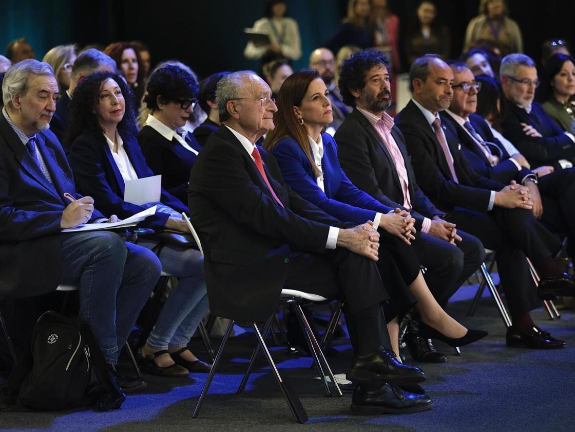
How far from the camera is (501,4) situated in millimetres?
18537

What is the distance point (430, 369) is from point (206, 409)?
160cm

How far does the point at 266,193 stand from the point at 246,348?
2.49m

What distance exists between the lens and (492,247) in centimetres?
962

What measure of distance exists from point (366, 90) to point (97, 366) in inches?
103

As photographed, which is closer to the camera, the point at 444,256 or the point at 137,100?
the point at 444,256

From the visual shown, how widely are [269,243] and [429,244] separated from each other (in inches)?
62.2

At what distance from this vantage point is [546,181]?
10002 mm

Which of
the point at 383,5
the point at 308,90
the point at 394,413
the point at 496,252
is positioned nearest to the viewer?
the point at 394,413

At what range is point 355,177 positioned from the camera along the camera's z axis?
867 centimetres

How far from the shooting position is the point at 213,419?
21.8 ft

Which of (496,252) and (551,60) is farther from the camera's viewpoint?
(551,60)

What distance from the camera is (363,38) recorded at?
1887 centimetres

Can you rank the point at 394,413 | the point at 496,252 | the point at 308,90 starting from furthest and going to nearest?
the point at 496,252, the point at 308,90, the point at 394,413

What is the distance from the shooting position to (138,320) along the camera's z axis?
9136 millimetres

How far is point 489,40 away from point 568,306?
21.9ft

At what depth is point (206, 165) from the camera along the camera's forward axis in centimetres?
688

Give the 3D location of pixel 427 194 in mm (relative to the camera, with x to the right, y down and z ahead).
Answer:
(805, -125, 9778)

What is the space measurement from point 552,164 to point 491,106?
1.89 feet

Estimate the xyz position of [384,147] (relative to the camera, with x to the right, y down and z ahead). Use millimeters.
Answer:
(507, -357, 8896)

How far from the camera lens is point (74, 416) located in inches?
265

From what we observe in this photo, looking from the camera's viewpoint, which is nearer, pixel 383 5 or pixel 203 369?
pixel 203 369

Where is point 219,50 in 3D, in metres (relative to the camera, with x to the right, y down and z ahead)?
(-0.95, -2.30, 23.80)
